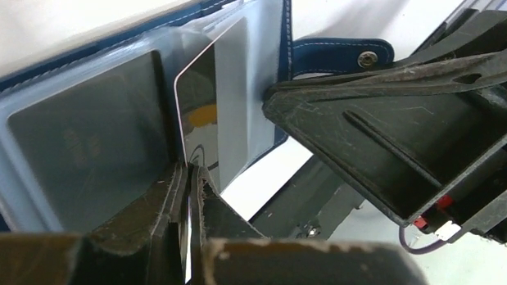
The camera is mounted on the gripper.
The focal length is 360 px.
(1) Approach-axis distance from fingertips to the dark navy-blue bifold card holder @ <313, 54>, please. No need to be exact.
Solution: roughly 76 millimetres
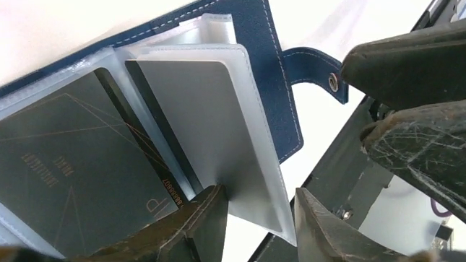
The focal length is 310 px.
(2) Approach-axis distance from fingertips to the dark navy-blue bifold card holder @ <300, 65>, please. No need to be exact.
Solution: roughly 83 millimetres
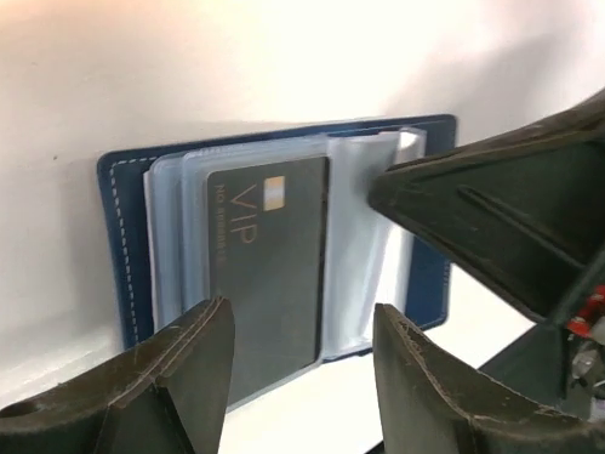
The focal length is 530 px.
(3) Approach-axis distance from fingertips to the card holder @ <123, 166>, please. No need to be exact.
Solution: roughly 38 millimetres
